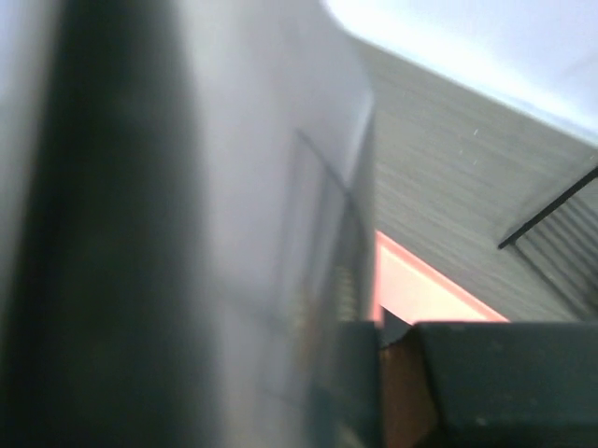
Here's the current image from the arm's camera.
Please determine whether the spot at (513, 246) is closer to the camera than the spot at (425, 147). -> Yep.
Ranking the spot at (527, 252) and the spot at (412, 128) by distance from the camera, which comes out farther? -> spot at (412, 128)
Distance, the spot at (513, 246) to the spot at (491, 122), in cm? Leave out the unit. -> 17
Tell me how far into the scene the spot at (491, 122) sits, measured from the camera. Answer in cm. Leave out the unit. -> 46
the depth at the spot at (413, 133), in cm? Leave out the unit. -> 45
